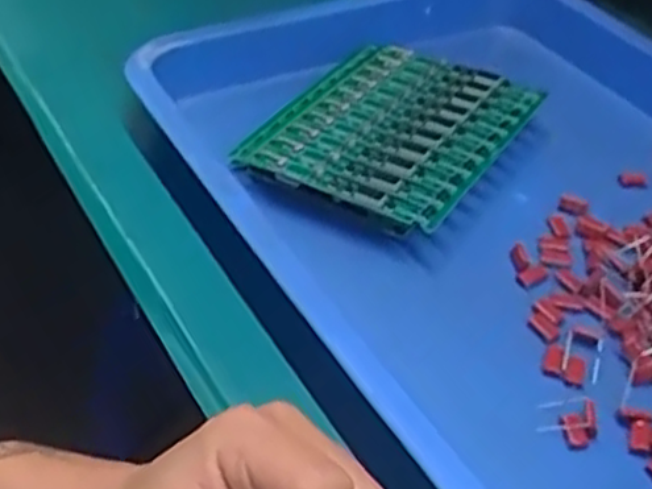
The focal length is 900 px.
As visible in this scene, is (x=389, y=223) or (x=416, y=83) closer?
(x=389, y=223)

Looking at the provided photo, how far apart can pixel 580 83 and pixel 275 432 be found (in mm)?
412

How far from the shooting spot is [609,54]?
0.62 meters

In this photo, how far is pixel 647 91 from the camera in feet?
1.94

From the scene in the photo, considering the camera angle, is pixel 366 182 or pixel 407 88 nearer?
pixel 366 182

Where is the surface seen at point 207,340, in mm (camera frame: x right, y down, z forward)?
(-58, 47, 440)

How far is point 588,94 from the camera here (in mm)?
610

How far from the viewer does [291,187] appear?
1.655 ft

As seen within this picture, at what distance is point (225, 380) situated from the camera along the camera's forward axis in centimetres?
42.2

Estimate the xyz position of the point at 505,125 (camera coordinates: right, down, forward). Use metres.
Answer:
(0.104, -0.069, 0.523)

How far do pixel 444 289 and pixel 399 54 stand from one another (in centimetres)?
18.7

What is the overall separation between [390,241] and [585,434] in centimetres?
14.7

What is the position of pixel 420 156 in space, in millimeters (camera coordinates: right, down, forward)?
(52, -48, 494)

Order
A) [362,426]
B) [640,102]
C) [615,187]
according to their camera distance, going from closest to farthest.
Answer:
[362,426] < [615,187] < [640,102]

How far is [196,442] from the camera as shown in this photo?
31.1 centimetres

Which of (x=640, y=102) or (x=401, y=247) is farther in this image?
(x=640, y=102)

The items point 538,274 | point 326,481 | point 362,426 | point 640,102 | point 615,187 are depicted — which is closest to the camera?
point 326,481

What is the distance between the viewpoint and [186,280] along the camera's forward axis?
473 millimetres

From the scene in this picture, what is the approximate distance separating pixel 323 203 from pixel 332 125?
4.7 cm

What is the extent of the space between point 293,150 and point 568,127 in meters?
0.19

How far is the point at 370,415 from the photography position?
14.43 inches

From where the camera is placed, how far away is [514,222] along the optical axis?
1.630 feet

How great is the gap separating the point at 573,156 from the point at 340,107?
0.476 feet
